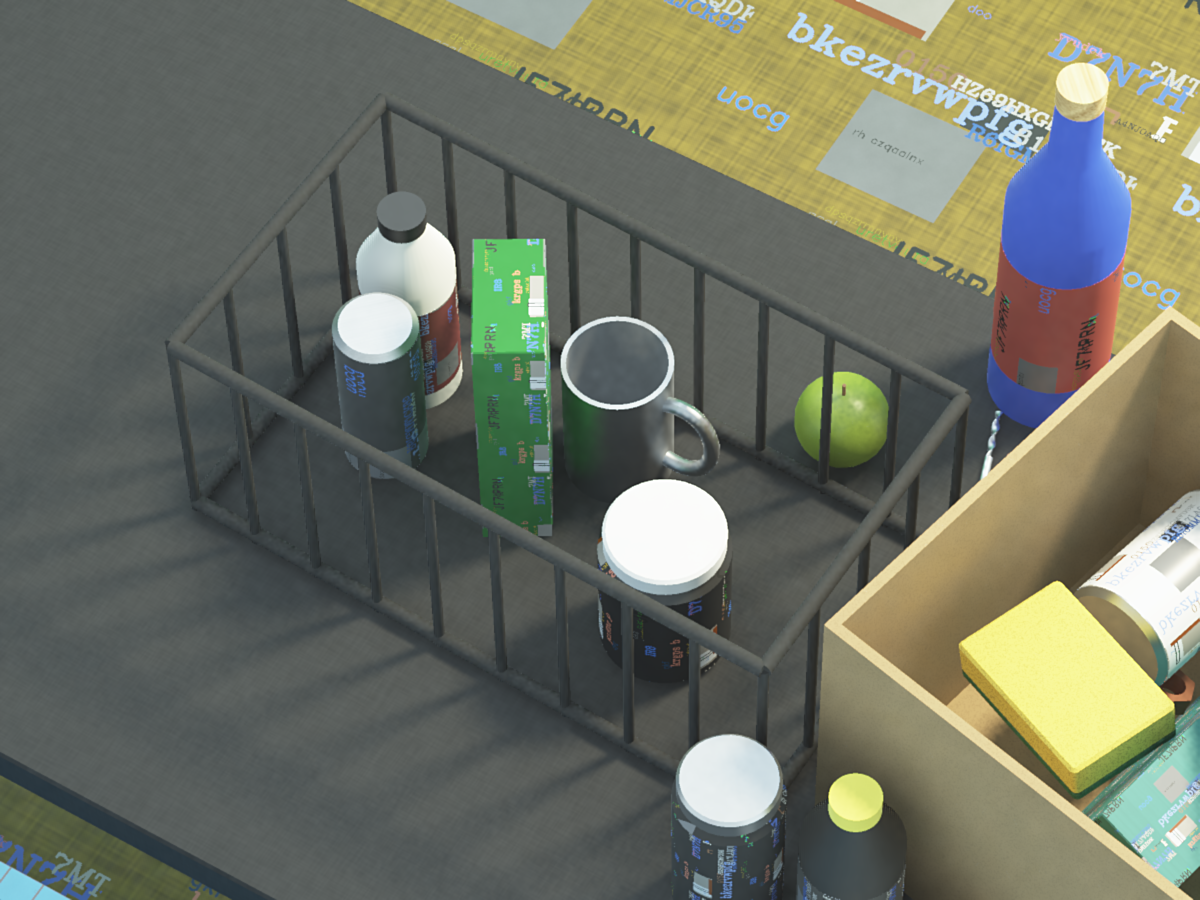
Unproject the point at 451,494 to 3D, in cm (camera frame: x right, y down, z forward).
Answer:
(-8.6, 2.6, 259.5)

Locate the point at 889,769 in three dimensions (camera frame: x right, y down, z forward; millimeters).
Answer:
(165, 182, 2551)

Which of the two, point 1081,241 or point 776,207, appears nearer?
point 1081,241

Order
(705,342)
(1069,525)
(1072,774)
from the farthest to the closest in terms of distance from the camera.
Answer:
(705,342) → (1069,525) → (1072,774)

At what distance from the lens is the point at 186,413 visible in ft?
8.92

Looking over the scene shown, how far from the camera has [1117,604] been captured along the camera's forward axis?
260.5cm

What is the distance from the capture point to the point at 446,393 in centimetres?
284.3

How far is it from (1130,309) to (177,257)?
1.08 meters

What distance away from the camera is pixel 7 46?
301.6 centimetres

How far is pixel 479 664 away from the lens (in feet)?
8.95

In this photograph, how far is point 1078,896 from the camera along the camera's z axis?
2476 millimetres

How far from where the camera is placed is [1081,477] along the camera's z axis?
2.65m

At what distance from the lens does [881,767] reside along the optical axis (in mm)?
2557

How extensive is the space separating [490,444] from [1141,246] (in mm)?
1185

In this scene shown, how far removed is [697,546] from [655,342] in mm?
165

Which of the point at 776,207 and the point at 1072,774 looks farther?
the point at 776,207

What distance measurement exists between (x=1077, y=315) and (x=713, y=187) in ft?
1.04
